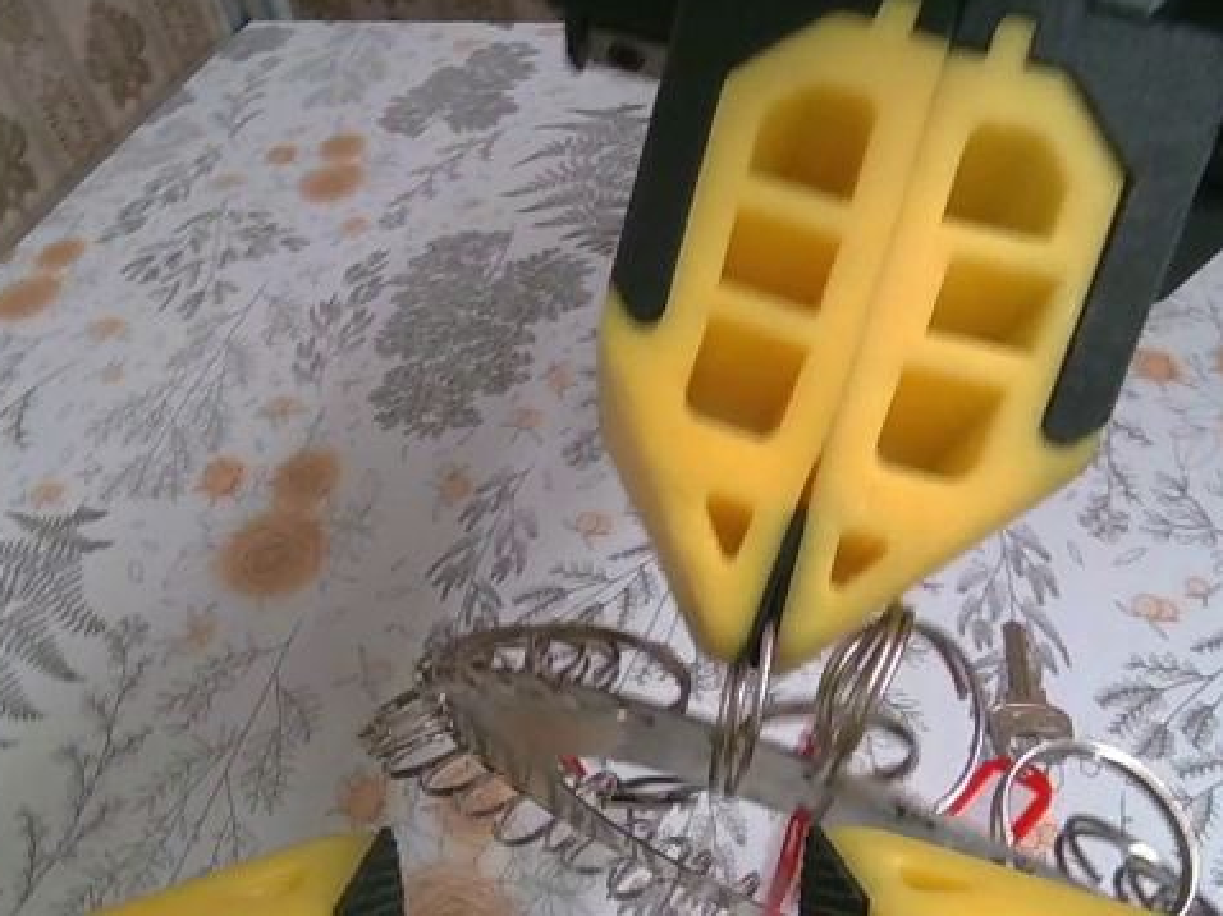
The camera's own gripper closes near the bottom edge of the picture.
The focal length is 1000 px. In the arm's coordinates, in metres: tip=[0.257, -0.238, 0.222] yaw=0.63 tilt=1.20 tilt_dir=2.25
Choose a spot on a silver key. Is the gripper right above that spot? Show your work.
Silver key: pixel (1027, 720)
Spot straight below the gripper: below the image
Offset right in the image ≈ 0.113 m
Offset up in the image ≈ 0.128 m
Image right, in the arm's axes = (cos(yaw), sin(yaw)) = (cos(0.63), sin(0.63)) = (0.808, 0.589)
Image up, in the arm's axes = (-sin(yaw), cos(yaw)) = (-0.589, 0.808)
Move = offset right * image right + offset up * image up = 0.113 * (0.808, 0.589) + 0.128 * (-0.589, 0.808) = (0.016, 0.170) m
Goal = tip + move = (0.257, -0.238) + (0.016, 0.170) = (0.273, -0.068) m
Distance to move = sqrt(0.016^2 + 0.170^2) = 0.171 m
Lined up (within 0.02 m)? 0.171 >= 0.02, so no
